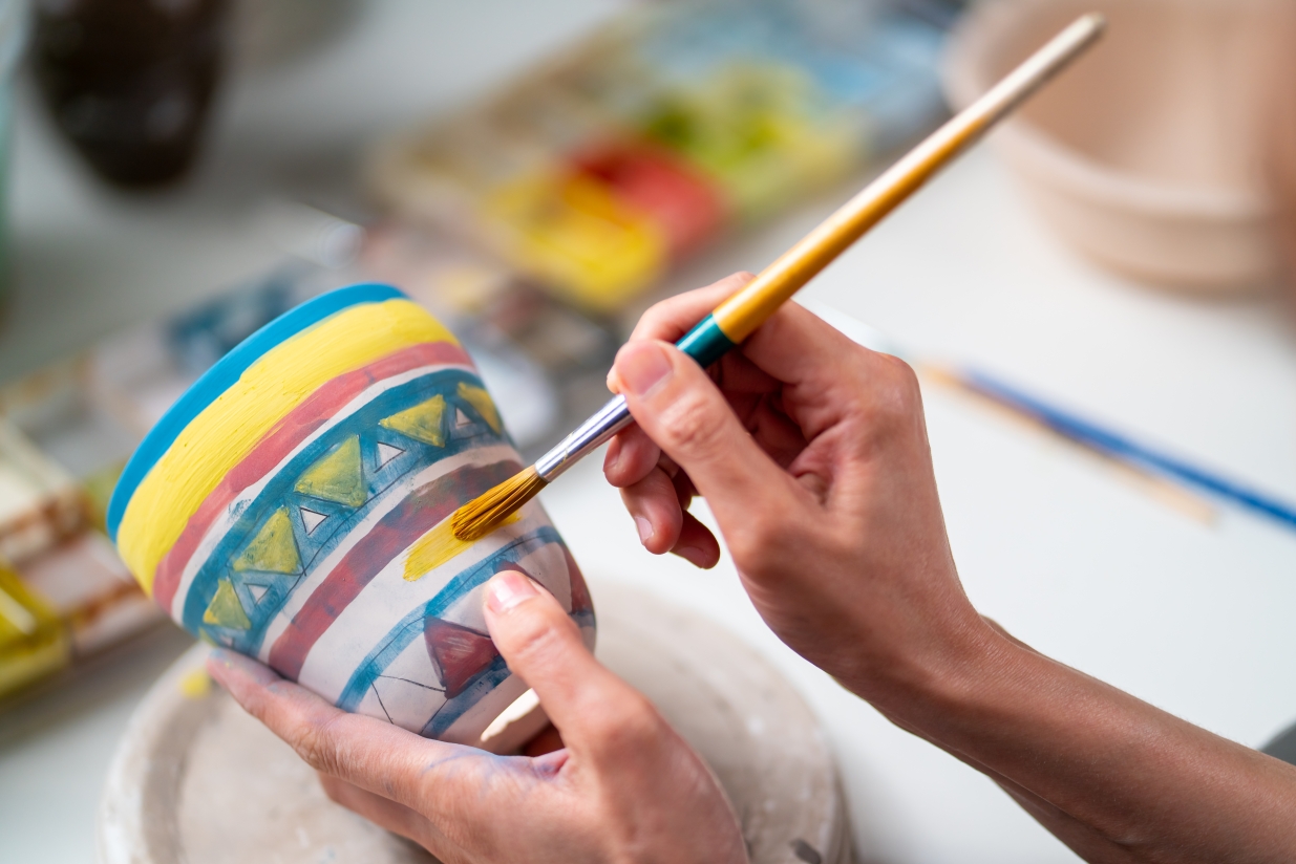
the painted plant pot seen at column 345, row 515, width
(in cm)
10.5
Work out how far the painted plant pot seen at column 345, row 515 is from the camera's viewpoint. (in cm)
39.9
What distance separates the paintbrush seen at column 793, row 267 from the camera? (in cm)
38.1
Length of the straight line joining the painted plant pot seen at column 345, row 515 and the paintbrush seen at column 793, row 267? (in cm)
11.1
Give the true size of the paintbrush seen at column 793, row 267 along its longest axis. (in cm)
17.6
